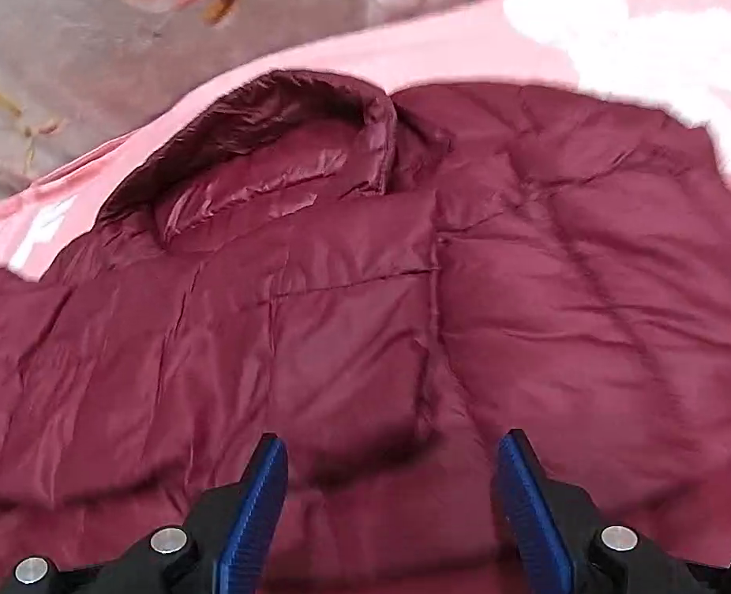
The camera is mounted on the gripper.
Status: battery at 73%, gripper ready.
Question: Which lies at a shorter distance from the camera: the spot at pixel (444, 471) or the spot at pixel (288, 160)?
Answer: The spot at pixel (444, 471)

Question: In terms of distance to the camera, which is greater: the maroon puffer jacket near (469, 362) or the spot at pixel (564, 580)?
Answer: The maroon puffer jacket near (469, 362)

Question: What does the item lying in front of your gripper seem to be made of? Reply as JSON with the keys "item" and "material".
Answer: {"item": "garment", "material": "thin, slightly shiny synthetic fabric, apparently padded"}

Question: What distance is the spot at pixel (443, 245) from the camera at? Roughly is fine.
Answer: 20 centimeters

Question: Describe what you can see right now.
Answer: A maroon puffer jacket lies partly folded on a pink and white surface, with the two blue-padded fingers of my gripper open above it.

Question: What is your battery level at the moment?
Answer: 73%

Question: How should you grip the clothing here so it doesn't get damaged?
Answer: Pinch a fold gently, without yanking.

